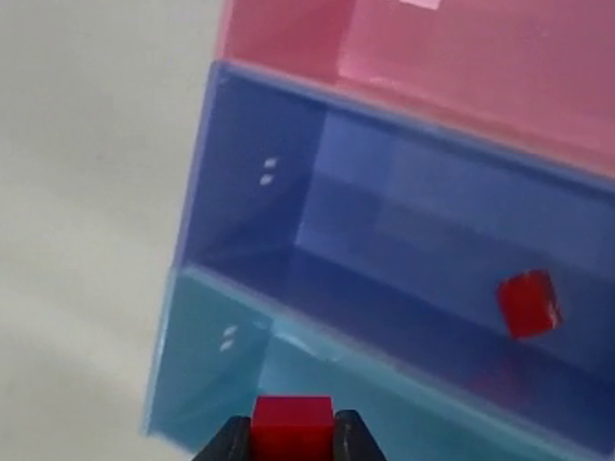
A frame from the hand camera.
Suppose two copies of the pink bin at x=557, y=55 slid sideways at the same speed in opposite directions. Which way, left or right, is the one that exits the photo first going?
Right
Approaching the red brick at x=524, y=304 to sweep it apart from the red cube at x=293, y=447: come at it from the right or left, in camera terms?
Left
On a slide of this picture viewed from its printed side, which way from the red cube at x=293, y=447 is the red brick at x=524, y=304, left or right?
Right
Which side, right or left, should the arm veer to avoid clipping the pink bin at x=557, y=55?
Left
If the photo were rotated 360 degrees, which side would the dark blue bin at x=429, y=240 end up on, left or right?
Right
